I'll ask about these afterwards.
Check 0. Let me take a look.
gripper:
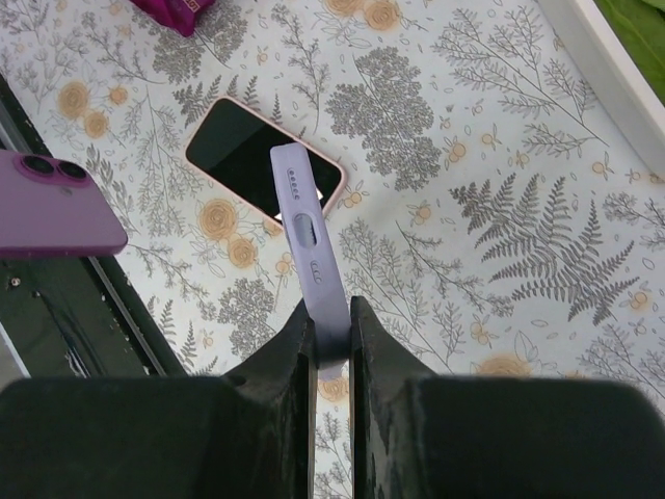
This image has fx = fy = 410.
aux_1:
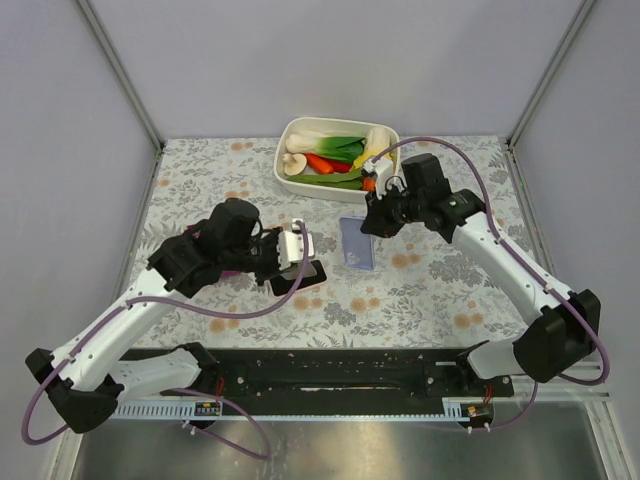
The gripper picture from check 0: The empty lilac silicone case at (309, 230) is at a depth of 13 centimeters.
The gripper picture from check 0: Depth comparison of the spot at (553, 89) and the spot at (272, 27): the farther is the spot at (272, 27).
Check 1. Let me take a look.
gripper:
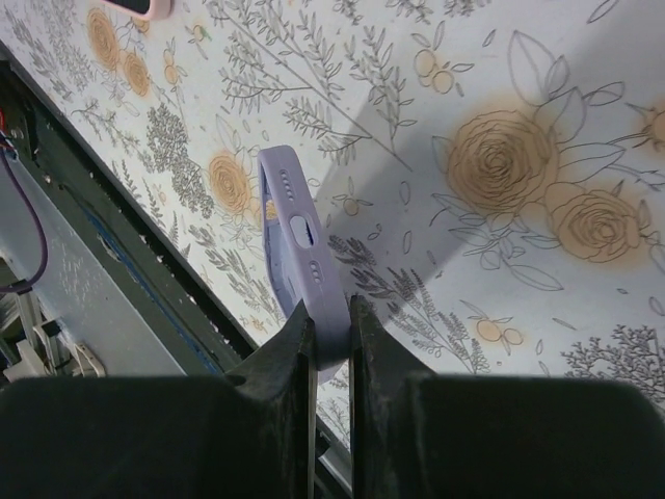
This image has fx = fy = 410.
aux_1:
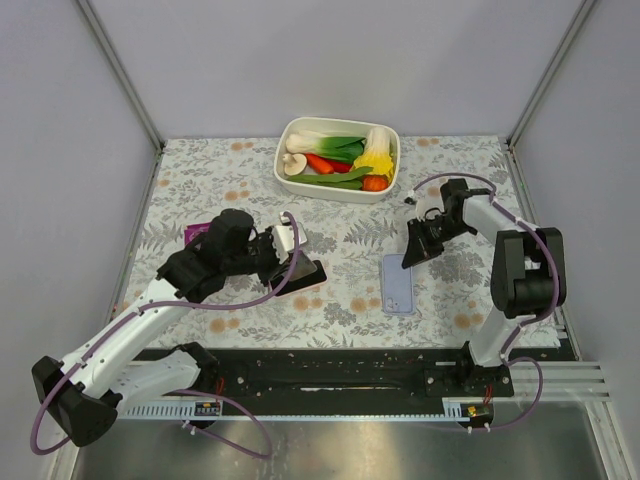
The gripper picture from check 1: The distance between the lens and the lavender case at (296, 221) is 13 centimeters.
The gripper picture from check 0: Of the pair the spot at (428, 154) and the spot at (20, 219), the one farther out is the spot at (428, 154).
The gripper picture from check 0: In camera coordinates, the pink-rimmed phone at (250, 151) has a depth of 37 centimeters.
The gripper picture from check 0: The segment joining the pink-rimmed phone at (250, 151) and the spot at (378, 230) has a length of 14 centimeters.
